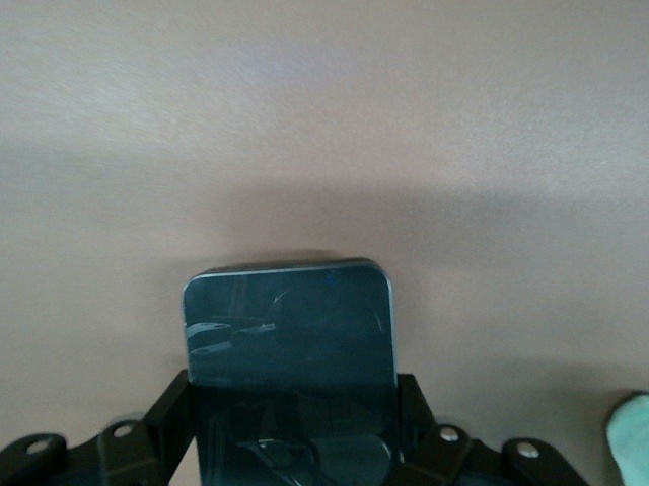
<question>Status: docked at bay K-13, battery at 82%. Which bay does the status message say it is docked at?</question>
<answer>Bay K-13</answer>
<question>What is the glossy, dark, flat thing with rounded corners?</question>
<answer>A phone</answer>
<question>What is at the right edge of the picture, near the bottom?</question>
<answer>It is a rounded mint-green object with a dark edge, only partly in view.</answer>
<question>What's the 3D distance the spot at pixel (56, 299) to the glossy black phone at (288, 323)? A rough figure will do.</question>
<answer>10 centimeters</answer>
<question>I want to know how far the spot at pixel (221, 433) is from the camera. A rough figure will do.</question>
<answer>14 centimeters</answer>
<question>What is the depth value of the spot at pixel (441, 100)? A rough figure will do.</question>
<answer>16 centimeters</answer>
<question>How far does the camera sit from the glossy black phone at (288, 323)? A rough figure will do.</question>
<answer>14 centimeters</answer>
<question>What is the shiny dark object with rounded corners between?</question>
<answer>It is between the two black gripper jaws.</answer>
